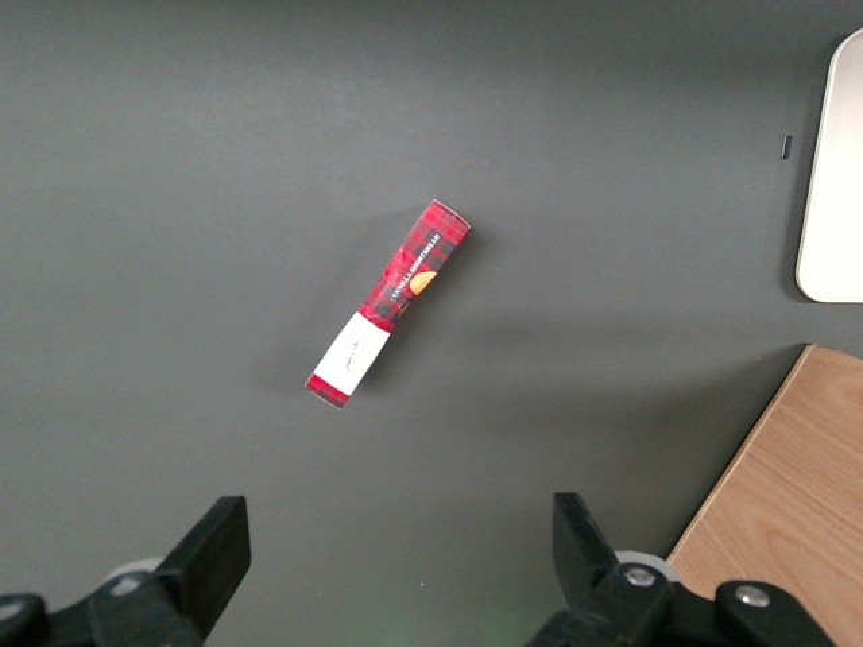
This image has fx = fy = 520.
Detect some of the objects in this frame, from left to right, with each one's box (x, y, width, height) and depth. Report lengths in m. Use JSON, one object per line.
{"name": "red snack bar", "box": [306, 201, 165, 207], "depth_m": 0.463}
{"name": "wooden board", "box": [669, 346, 194, 300], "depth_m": 0.513}

